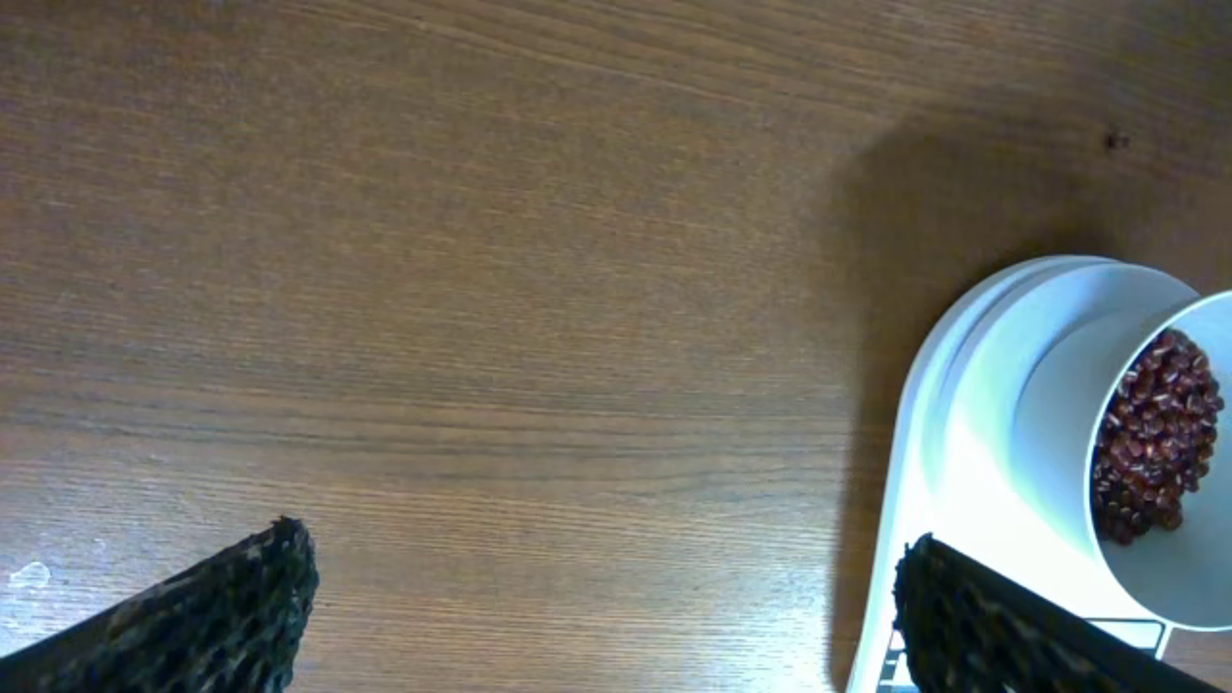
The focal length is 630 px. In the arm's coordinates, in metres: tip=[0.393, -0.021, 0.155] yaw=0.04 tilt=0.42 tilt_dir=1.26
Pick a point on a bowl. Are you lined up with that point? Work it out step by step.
Bowl: pixel (1169, 568)
Spot straight below the gripper: (552, 403)
Offset right in the picture ~ 0.239 m
Offset up in the picture ~ -0.060 m
Picture right, in the arm's axes = (cos(yaw), sin(yaw)) = (cos(0.04), sin(0.04)) = (0.999, 0.040)
Picture up, in the arm's axes = (-sin(yaw), cos(yaw)) = (-0.040, 0.999)
Move = offset right * picture right + offset up * picture up = 0.239 * (0.999, 0.040) + (-0.060) * (-0.040, 0.999) = (0.241, -0.050) m
Target = tip + move = (0.393, -0.021) + (0.241, -0.050) = (0.634, -0.071) m
Distance to move = sqrt(0.241**2 + (-0.050)**2) = 0.246 m
Lined up (within 0.02 m)? 0.246 >= 0.02, so no
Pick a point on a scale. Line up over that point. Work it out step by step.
Scale: pixel (951, 499)
Spot straight below the gripper: (552, 403)
Offset right in the picture ~ 0.160 m
Offset up in the picture ~ -0.036 m
Picture right, in the arm's axes = (cos(yaw), sin(yaw)) = (cos(0.04), sin(0.04)) = (0.999, 0.040)
Picture up, in the arm's axes = (-sin(yaw), cos(yaw)) = (-0.040, 0.999)
Move = offset right * picture right + offset up * picture up = 0.160 * (0.999, 0.040) + (-0.036) * (-0.040, 0.999) = (0.161, -0.030) m
Target = tip + move = (0.393, -0.021) + (0.161, -0.030) = (0.554, -0.051) m
Distance to move = sqrt(0.161**2 + (-0.030)**2) = 0.164 m
Lined up already (within 0.02 m)? 0.164 >= 0.02, so no
